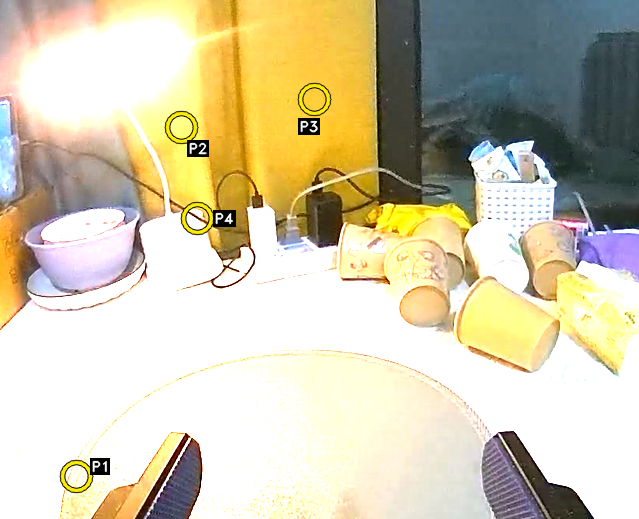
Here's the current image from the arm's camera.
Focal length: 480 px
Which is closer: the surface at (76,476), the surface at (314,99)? the surface at (76,476)
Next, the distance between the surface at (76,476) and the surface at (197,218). 16.0 inches
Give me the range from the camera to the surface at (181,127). 23.7 inches
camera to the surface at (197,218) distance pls 25.5 inches
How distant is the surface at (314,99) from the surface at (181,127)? 7.0 inches
